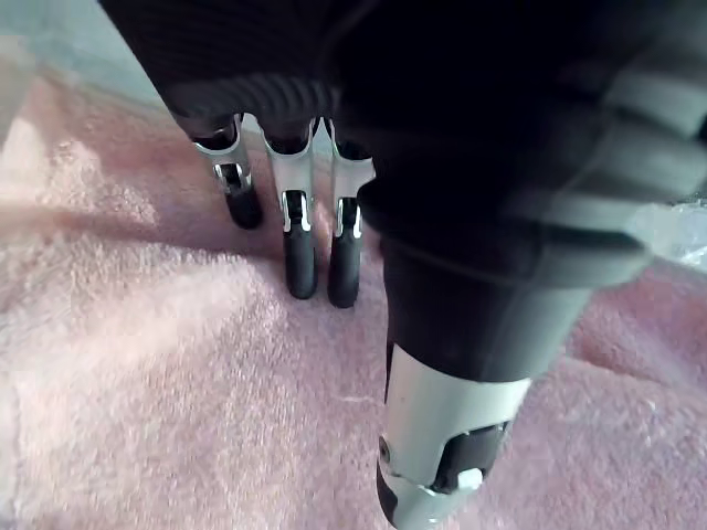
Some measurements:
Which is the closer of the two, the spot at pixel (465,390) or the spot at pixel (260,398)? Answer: the spot at pixel (465,390)
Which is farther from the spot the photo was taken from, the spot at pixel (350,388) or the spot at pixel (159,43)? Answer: the spot at pixel (350,388)
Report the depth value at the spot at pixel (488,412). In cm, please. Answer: 6.9 centimetres
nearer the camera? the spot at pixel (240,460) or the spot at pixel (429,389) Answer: the spot at pixel (429,389)
